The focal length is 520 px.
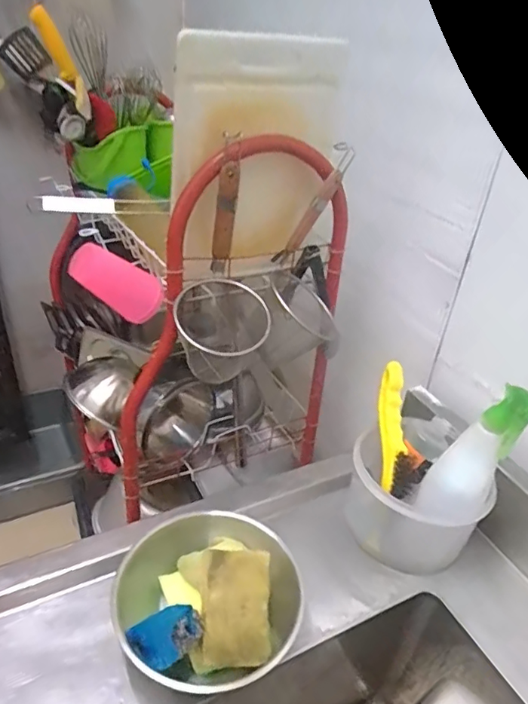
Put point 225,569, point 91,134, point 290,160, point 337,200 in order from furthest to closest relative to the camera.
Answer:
point 91,134
point 337,200
point 290,160
point 225,569

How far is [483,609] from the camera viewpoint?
65.0 centimetres

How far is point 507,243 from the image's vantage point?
0.745 meters

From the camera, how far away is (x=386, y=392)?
2.409 feet

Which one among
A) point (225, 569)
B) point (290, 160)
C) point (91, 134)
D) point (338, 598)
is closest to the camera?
point (225, 569)

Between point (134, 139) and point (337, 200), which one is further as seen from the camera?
point (134, 139)

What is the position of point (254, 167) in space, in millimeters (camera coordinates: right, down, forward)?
(-12, -243, 684)

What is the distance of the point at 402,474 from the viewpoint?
2.242ft

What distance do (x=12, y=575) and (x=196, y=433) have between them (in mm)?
454

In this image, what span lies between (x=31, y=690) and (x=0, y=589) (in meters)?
0.120

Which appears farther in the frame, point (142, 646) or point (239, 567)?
point (239, 567)

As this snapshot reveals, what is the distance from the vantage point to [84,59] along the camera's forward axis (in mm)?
831

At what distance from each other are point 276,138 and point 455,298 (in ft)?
1.184

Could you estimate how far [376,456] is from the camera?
737mm

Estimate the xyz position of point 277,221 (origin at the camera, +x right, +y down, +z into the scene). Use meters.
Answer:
(0.020, -0.193, 0.768)

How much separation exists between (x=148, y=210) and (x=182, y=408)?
371mm

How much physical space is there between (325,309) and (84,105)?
56.2 centimetres

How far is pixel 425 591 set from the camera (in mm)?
660

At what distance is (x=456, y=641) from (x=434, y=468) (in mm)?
203

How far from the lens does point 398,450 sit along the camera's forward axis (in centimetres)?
71.2

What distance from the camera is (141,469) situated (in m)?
0.977

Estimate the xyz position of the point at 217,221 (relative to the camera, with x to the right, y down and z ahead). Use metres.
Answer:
(-0.064, -0.180, 0.721)

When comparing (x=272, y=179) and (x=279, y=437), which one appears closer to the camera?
(x=272, y=179)
